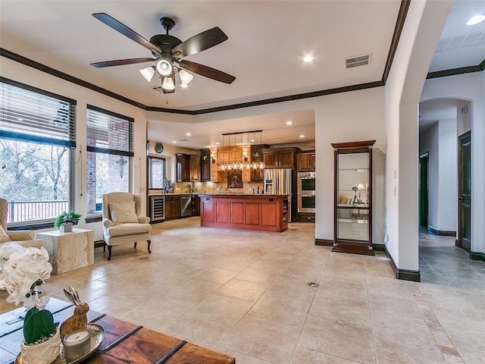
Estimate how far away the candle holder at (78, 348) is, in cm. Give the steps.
Edge pixels: (88, 329), (67, 363)
Real size ≈ 18.3 cm
Size in pixels = √((88 - 67)² + (363 - 329)²) = 40 px
Focal length ≈ 250 px
Distance from the camera = focal length · real size / size in pixels = 250 · 18.3 / 40 = 114.4 cm
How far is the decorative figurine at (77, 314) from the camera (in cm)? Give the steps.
Edge pixels: (67, 286), (63, 338)
Real size ≈ 26.2 cm
Size in pixels = √((67 - 63)² + (338 - 286)²) = 52 px
Distance from the camera = focal length · real size / size in pixels = 250 · 26.2 / 52 = 126.0 cm
